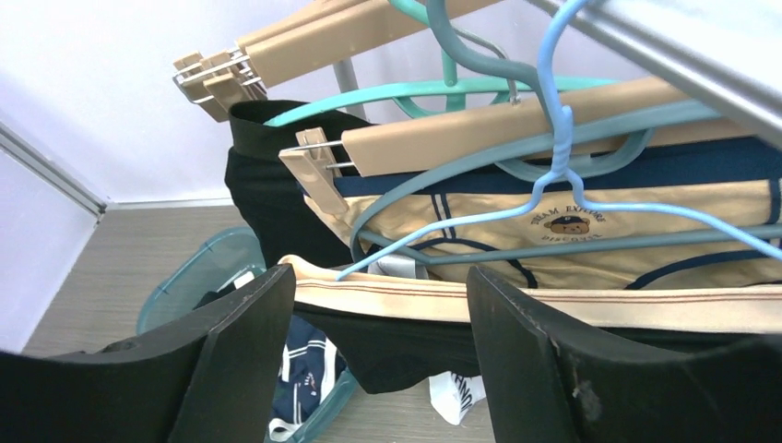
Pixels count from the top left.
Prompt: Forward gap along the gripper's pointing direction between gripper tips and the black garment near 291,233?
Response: Looks like 12 cm.

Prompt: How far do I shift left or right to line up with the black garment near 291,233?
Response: 7 cm left, more or less.

